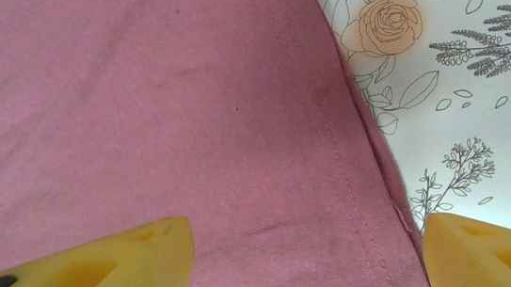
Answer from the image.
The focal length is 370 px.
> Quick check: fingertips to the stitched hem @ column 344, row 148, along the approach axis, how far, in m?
around 0.062 m
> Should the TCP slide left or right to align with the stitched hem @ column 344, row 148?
right
